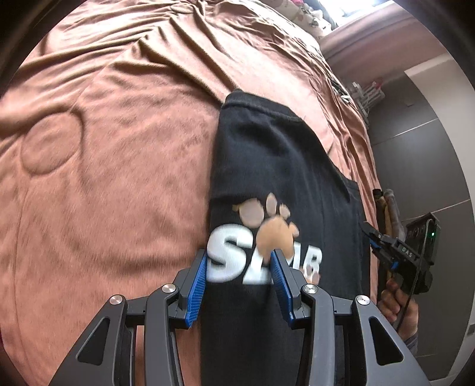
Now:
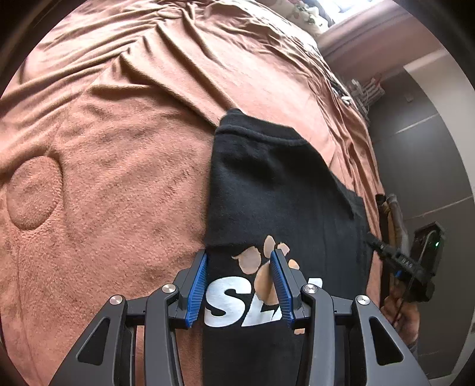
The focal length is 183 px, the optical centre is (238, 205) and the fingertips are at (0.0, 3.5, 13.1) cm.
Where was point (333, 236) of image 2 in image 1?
[330, 209]
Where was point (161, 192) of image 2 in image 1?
[174, 151]
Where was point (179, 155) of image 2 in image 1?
[192, 124]
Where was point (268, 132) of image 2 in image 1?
[269, 107]
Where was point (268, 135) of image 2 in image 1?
[268, 109]
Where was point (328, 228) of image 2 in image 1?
[325, 201]
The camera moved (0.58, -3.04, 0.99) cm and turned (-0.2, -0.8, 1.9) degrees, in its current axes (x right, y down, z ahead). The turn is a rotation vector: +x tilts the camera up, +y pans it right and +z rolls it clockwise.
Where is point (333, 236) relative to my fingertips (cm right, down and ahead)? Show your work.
Match in image 1: (330, 209)
Lens distortion: too large to triangulate
Depth by eye ≈ 19.1 cm
Right of the camera ≈ 11.0 cm
Down from the camera ≈ 3.6 cm
From the fingertips = (right, down, depth) - fingertips = (11.0, 3.6, 19.1) - (0.0, 3.5, 13.1) = (11.0, 0.1, 6.0) cm
Would closing now pinch that exact spot? no
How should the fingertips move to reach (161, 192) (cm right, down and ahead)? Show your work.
Match in image 1: (174, 151)
Lens distortion: too large to triangulate
Depth by eye ≈ 11.5 cm
Right of the camera ≈ -5.2 cm
Down from the camera ≈ -0.9 cm
From the fingertips = (right, down, depth) - fingertips = (-5.2, -0.9, 11.5) - (0.0, 3.5, 13.1) = (-5.2, -4.4, -1.6) cm
Would closing now pinch that exact spot? no
